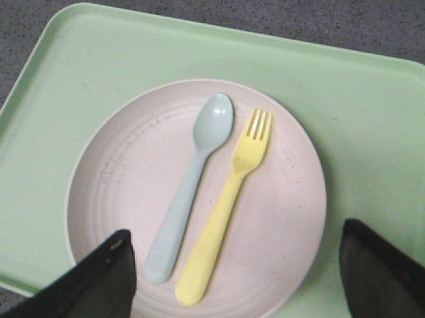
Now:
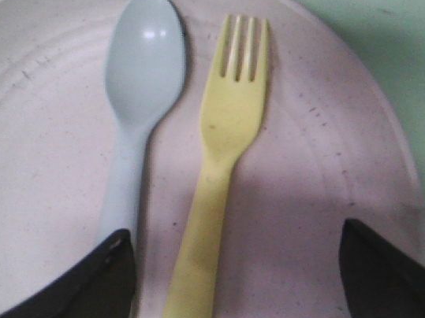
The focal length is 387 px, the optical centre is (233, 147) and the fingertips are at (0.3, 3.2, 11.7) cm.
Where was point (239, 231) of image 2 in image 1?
[241, 211]
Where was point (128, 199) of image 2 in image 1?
[191, 184]
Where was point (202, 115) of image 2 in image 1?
[234, 152]
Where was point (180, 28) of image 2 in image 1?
[232, 111]
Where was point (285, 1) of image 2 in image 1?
[280, 107]
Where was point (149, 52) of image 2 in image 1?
[215, 119]
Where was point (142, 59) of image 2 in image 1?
[211, 122]
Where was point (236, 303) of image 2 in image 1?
[232, 247]
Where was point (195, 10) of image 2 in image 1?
[240, 104]
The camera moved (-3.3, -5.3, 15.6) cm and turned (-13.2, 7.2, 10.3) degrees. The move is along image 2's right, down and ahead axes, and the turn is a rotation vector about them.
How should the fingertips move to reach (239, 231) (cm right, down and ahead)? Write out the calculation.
Same point in image 1: (241, 211)
Lens distortion: small
Corrected for the turn = (241, 211) rotated by (13.2, -7.2, -10.3) degrees = (196, 124)
Shift in y = 124 - 231 = -107 px
Pixels from centre = 124 - 147 = -23 px
Depth = (focal length · move down - pixels from centre · move ahead) / shift = (387 · (-5.3) - (-23) · 15.6) / (-107) = (-2051.1 - (-358.8)) / (-107) = -1692.3 / (-107) = 15.8 cm
Right of the camera = (x - centre x) · depth / focal length = (239 - 233) · 15.8 / 387 = 0.2 cm
Down from the camera = (y - centre y) · depth / focal length = (231 - 147) · 15.8 / 387 = 3.4 cm
From the fingertips = (right, down, depth) - fingertips = (0.2, 3.4, 15.8) - (0.3, 3.2, 11.7) = (-0.1, 0.2, 4.1) cm
Would closing now pinch that exact spot? no
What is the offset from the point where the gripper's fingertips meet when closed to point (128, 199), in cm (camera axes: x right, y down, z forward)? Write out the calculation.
Same point in image 1: (191, 184)
Lens distortion: small
Corrected for the turn = (191, 184) rotated by (13.2, -7.2, -10.3) degrees = (140, 106)
Shift in y = 106 - 199 = -93 px
Pixels from centre = 106 - 147 = -41 px
Depth = (focal length · move down - pixels from centre · move ahead) / shift = (387 · (-5.3) - (-41) · 15.6) / (-93) = (-2051.1 - (-639.6)) / (-93) = -1411.5 / (-93) = 15.2 cm
Right of the camera = (x - centre x) · depth / focal length = (128 - 233) · 15.2 / 387 = -4.1 cm
Down from the camera = (y - centre y) · depth / focal length = (199 - 147) · 15.2 / 387 = 2.0 cm
From the fingertips = (right, down, depth) - fingertips = (-4.1, 2.0, 15.2) - (0.3, 3.2, 11.7) = (-4.4, -1.2, 3.5) cm
Would closing now pinch that exact spot? no
